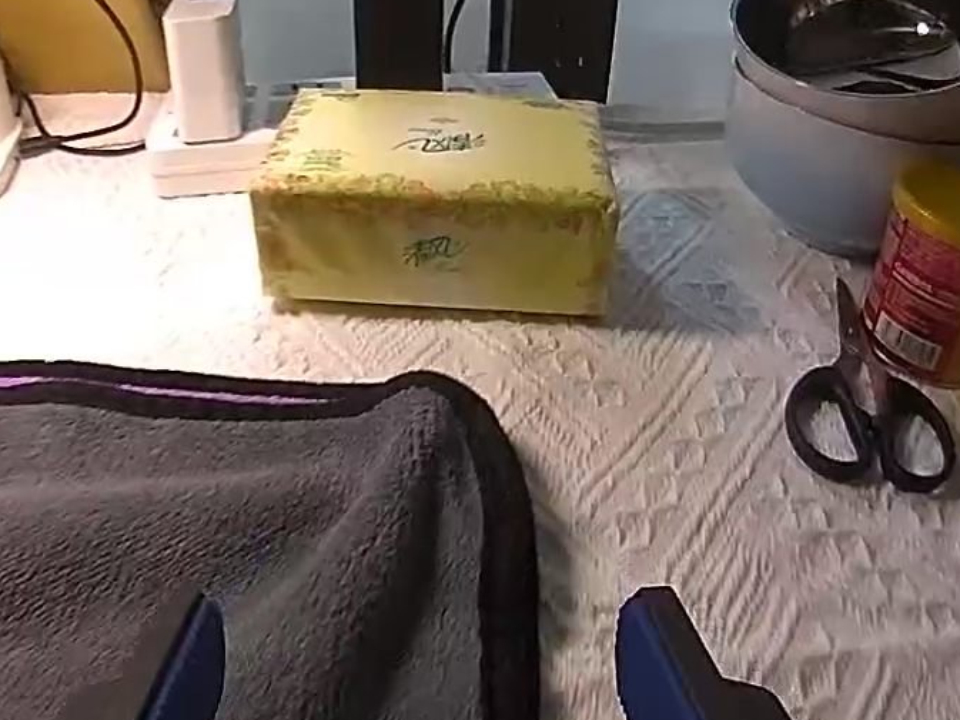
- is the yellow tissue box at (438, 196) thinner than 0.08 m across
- no
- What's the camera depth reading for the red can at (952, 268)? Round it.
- 0.25 m
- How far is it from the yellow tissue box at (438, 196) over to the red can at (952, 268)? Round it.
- 0.17 m
